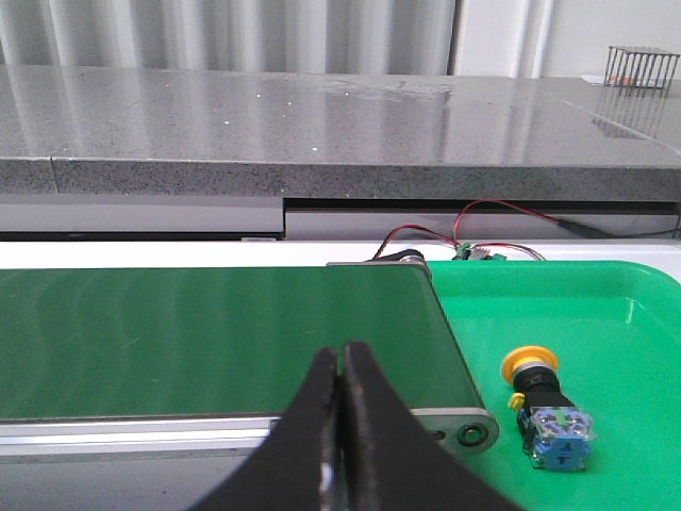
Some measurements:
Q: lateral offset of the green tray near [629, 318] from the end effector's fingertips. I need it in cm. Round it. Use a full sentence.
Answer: Lining my fingers up with the green tray near [629, 318] takes a sideways move of 25cm to the right.
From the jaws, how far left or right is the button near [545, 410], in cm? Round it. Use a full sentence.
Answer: Measured left/right from the fingertips, the button near [545, 410] sits 12cm to the right.
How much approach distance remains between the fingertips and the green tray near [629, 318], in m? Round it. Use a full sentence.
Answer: Along the gripper's pointing direction, the green tray near [629, 318] lies ahead of the fingertips by 0.31m.
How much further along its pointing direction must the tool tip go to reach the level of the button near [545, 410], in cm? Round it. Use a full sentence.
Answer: Counting only the direction the gripper points, the button near [545, 410] is ahead of the jaw tips by 17cm.
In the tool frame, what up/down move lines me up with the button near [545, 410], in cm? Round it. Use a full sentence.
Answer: The gripper's vertical error to the button near [545, 410], expressed in its own frame, is 14cm down.
